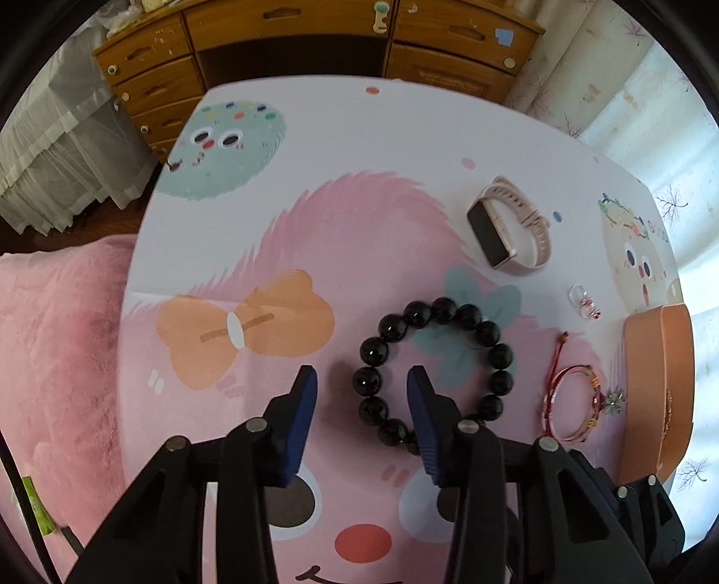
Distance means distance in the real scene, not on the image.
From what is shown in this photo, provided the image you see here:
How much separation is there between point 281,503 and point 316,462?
0.117 ft

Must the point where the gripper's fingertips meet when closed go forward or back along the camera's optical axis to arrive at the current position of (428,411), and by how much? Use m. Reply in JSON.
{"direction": "back", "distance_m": 0.045}

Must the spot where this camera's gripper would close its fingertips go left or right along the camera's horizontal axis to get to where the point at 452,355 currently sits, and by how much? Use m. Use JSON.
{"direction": "right", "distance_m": 0.054}

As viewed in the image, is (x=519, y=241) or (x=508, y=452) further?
(x=519, y=241)

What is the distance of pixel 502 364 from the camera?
14.1 centimetres

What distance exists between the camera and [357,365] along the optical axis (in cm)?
14.6

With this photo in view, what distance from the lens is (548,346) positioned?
0.511 feet

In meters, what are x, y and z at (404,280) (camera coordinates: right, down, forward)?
(0.027, -0.014, 0.159)

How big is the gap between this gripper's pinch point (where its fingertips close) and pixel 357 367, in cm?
1.5

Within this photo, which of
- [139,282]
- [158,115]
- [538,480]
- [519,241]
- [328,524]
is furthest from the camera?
[158,115]

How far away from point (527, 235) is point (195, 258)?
232 millimetres

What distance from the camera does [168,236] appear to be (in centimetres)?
15.6

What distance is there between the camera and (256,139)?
0.178m

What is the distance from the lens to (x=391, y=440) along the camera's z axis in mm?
128

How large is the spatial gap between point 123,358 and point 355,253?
0.173m

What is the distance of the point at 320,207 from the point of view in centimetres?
16.6

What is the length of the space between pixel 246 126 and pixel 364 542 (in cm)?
31.4

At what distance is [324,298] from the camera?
15.3 centimetres

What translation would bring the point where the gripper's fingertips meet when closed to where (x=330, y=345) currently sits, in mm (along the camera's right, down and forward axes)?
(-15, -13, 17)

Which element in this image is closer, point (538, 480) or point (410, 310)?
point (538, 480)

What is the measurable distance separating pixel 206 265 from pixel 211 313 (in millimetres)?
32

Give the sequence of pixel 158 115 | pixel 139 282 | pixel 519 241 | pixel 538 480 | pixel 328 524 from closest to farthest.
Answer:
1. pixel 538 480
2. pixel 328 524
3. pixel 139 282
4. pixel 519 241
5. pixel 158 115

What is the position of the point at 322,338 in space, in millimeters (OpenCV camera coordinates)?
(-19, 18, 148)

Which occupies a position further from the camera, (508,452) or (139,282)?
(139,282)

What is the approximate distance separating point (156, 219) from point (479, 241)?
0.231 metres

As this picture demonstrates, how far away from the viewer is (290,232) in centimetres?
16.1

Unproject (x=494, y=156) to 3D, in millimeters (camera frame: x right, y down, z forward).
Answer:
(117, -127, 192)
